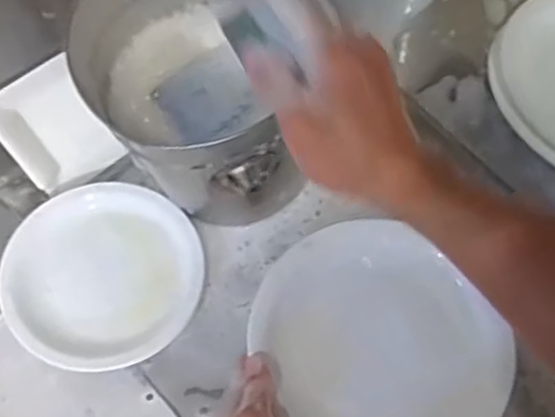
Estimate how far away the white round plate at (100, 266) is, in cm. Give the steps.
Edge pixels: (0, 277), (205, 277)
True size ≈ 19.8 cm
Size in the image = 205 - 0 = 205 px
Focal length ≈ 640 px
Depth = focal length * true size / size in the image = 640 * 19.8 / 205 = 61.8 cm
